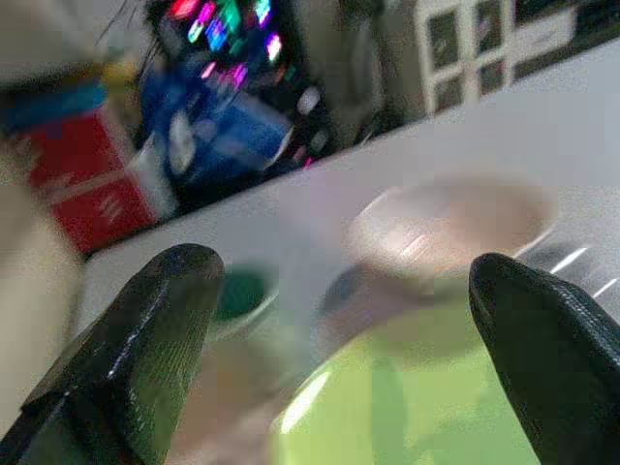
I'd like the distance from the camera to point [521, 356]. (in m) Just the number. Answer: 0.079
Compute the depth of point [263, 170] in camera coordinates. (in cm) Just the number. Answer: 82.2
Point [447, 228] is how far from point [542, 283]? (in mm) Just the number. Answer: 329
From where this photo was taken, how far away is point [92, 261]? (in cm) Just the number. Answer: 61.9
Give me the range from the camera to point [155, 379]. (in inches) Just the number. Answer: 2.6
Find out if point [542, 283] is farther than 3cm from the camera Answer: yes
